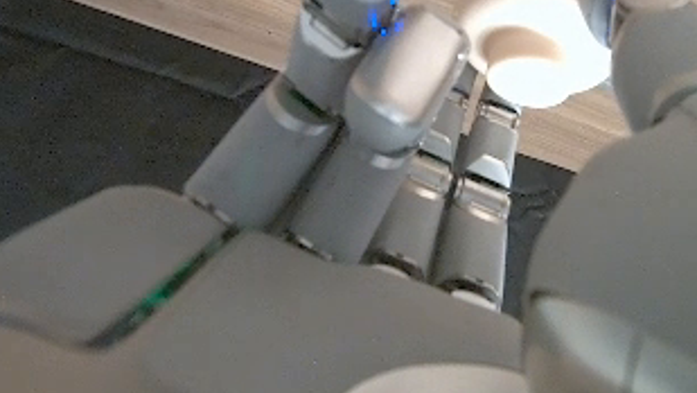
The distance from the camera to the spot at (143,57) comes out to 25 in.
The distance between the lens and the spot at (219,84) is 25 in.
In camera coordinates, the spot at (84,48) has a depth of 25 in.
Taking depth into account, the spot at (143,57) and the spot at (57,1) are 4 in apart.
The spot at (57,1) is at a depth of 25 in.
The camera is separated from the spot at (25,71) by 25 in.
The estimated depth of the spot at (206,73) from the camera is 25 in.
